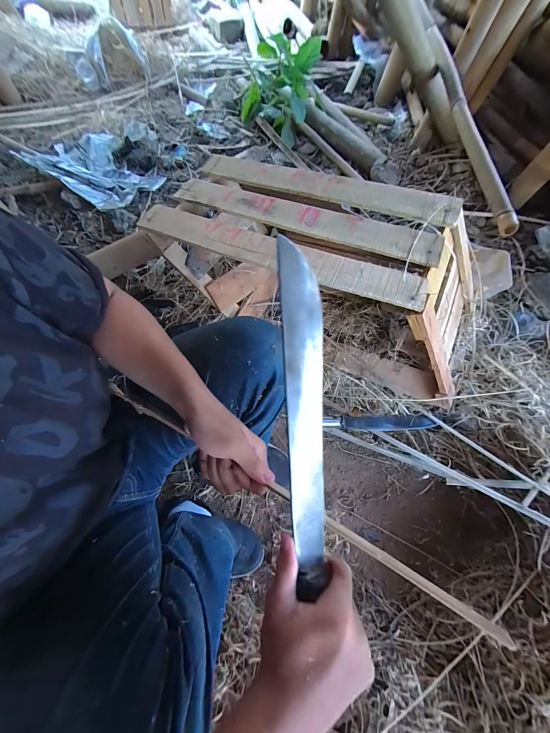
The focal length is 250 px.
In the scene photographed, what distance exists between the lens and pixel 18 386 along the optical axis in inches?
7.79

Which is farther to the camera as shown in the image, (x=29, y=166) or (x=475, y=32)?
(x=29, y=166)

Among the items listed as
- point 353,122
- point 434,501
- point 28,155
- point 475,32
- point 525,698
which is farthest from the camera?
point 353,122

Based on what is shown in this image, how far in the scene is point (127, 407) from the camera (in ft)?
1.206

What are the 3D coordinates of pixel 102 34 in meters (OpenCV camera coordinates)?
(-0.863, -1.661, 1.261)

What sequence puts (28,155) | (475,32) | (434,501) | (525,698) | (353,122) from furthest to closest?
(353,122) > (28,155) > (475,32) > (434,501) > (525,698)

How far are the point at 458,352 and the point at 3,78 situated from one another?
233.9 centimetres

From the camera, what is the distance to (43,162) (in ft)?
3.441

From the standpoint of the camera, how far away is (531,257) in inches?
35.47

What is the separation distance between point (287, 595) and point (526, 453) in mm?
686

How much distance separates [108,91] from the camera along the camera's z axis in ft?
4.399

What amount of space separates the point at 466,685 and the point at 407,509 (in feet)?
0.932

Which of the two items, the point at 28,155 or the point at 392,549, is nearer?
the point at 392,549

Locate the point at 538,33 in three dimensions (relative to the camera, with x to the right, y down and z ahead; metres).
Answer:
(0.924, -1.166, 0.882)

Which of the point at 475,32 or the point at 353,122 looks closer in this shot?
the point at 475,32

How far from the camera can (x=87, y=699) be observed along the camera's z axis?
0.705 feet

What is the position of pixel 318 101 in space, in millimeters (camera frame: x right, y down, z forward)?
(221, -1347, 1279)

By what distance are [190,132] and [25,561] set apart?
175.6cm

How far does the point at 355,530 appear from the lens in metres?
0.614

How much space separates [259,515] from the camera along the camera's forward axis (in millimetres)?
631

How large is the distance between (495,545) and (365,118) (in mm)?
1703

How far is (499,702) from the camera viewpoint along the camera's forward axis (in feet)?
1.395

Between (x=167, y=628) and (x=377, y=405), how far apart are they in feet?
1.967
